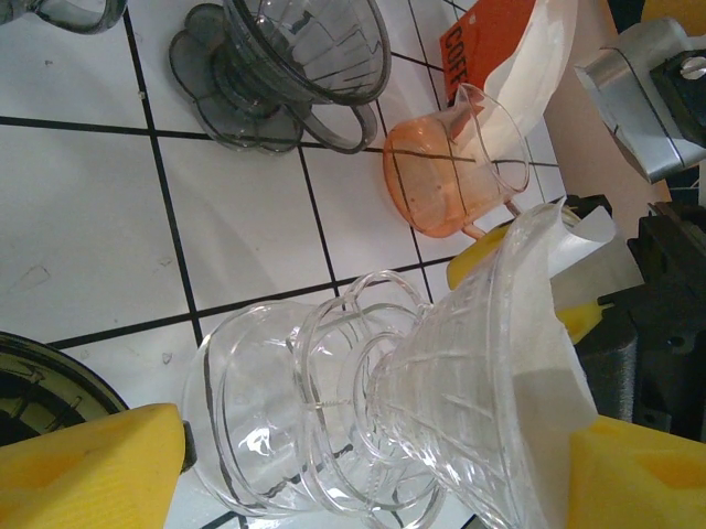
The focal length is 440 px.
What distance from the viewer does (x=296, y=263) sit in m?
0.28

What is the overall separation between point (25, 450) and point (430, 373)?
0.10 m

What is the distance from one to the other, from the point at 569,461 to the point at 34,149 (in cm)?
23.0

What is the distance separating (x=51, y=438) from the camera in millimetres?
74

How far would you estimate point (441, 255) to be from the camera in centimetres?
38.6

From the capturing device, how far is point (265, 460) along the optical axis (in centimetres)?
23.2

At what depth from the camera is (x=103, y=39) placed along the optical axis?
0.22 metres

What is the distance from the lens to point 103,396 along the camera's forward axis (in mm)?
118

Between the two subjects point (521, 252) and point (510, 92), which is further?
point (510, 92)

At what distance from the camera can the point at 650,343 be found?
11.0cm

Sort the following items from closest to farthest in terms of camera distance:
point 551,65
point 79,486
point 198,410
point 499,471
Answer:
point 79,486 → point 499,471 → point 198,410 → point 551,65

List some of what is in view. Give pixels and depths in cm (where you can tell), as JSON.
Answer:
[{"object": "orange measuring cup", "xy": [441, 175], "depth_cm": 40.3}, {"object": "filter", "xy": [546, 331], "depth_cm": 8.6}, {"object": "dripper", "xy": [331, 408]}]

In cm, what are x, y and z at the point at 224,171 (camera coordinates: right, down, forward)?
(-7.4, -5.6, 25.6)

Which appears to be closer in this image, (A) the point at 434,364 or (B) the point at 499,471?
(B) the point at 499,471

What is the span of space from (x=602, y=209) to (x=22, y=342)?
202mm

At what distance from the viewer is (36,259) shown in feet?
0.60

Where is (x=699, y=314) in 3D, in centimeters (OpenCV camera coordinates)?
(8.5, 1.2, 10.5)

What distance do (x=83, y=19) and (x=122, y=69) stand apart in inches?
1.60
